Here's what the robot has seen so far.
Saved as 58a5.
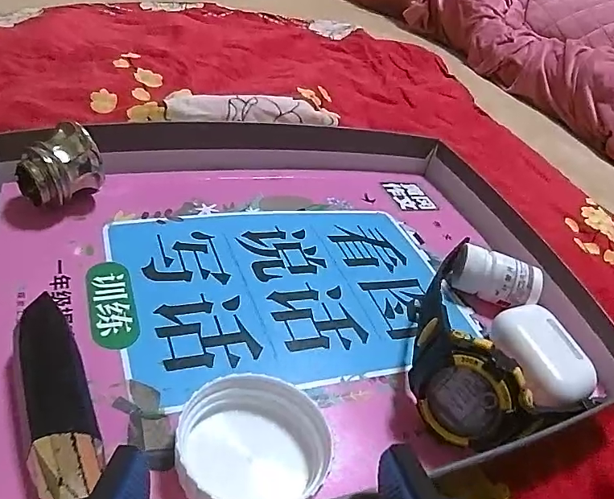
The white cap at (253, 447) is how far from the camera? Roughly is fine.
152 millimetres
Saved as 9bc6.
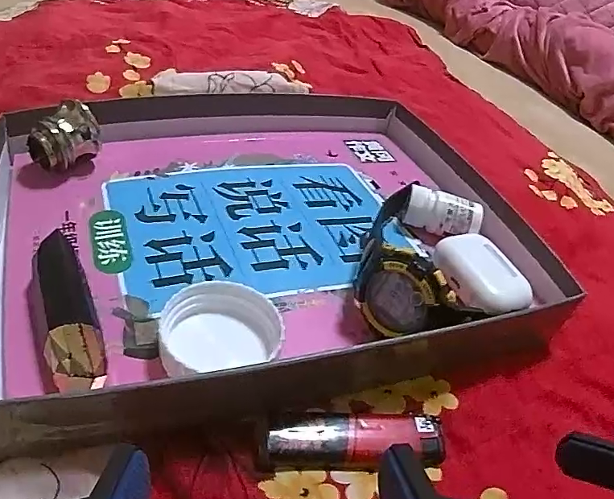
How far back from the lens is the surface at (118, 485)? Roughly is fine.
90 millimetres
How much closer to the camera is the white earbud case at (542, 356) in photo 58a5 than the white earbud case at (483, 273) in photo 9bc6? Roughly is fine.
46 millimetres
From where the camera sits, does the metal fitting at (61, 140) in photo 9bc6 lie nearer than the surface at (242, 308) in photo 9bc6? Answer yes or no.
No
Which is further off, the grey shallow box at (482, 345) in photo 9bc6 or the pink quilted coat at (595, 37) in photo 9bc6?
The pink quilted coat
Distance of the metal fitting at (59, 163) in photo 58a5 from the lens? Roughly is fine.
212 millimetres
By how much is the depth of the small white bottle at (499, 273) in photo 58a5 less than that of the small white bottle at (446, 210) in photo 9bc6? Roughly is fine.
45 millimetres
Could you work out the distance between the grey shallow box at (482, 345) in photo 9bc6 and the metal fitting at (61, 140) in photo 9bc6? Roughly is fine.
250 millimetres
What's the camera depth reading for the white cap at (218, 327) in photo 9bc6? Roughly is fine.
205 millimetres
